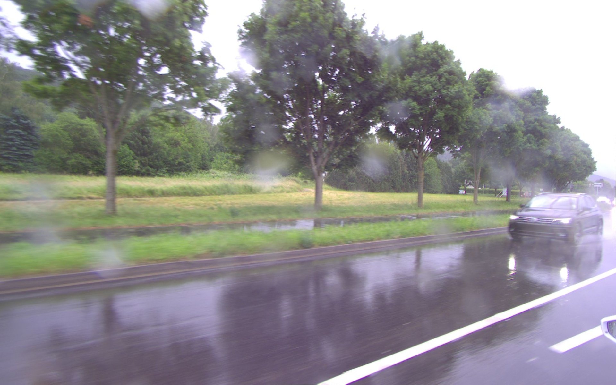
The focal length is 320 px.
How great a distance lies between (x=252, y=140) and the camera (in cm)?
1548

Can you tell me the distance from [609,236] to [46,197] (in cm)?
2608

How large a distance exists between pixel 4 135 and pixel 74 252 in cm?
5292

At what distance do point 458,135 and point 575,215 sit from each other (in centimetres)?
1377

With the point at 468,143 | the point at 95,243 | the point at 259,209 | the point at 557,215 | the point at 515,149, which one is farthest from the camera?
the point at 515,149

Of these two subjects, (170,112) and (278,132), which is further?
(278,132)

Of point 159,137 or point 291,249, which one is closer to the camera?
point 291,249

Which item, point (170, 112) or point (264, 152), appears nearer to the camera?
point (170, 112)

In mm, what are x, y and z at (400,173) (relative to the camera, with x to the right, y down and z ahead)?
(22628, -5157, 79001)

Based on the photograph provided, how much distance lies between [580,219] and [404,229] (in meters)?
5.81

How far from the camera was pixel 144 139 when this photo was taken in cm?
5595

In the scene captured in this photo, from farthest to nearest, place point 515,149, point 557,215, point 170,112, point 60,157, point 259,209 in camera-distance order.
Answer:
point 60,157
point 515,149
point 259,209
point 170,112
point 557,215

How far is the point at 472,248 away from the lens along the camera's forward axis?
94.4 feet

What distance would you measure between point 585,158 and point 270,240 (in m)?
62.2

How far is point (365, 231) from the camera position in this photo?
9.26m

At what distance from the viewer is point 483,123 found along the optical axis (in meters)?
20.2

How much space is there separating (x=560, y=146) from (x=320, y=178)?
36.7 meters

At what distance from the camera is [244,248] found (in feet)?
22.7

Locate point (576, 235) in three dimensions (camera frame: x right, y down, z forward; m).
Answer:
(8.72, 1.28, 10.34)

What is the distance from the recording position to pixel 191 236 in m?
7.35

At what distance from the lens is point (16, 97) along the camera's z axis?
4258 cm

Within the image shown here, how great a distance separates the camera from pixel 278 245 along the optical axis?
7374mm

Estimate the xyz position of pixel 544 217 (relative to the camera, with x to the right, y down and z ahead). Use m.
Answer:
(7.91, 0.73, 10.68)
